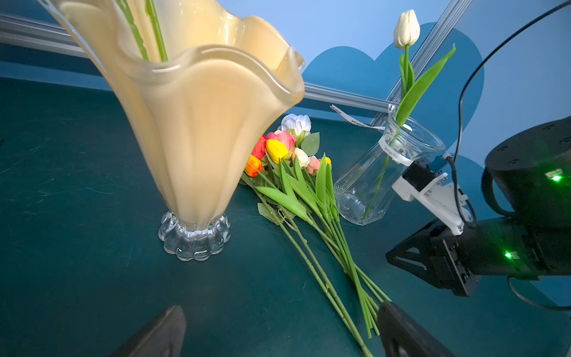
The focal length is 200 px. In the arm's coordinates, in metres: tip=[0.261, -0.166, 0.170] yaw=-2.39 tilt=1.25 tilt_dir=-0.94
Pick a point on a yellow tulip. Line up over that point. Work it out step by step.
Yellow tulip: pixel (276, 149)
Where the gripper would land: (230, 352)
Offset right in the image ≈ 0.027 m
Offset up in the image ≈ 0.260 m
Image right, in the arm's axes = (cos(yaw), sin(yaw)) = (cos(-2.39), sin(-2.39)) = (-0.731, -0.683)
Image up, in the arm's axes = (-sin(yaw), cos(yaw)) = (0.683, -0.731)
Move = offset right · image right + offset up · image up = 0.027 · (-0.731, -0.683) + 0.260 · (0.683, -0.731) = (0.158, -0.209) m
Goal = tip + move = (0.261, -0.166) + (0.158, -0.209) = (0.419, -0.375) m
Length of the move = √(0.158² + (-0.209)²) = 0.262 m
Lined up before the move (within 0.02 m)? 0.262 ≥ 0.02, so no
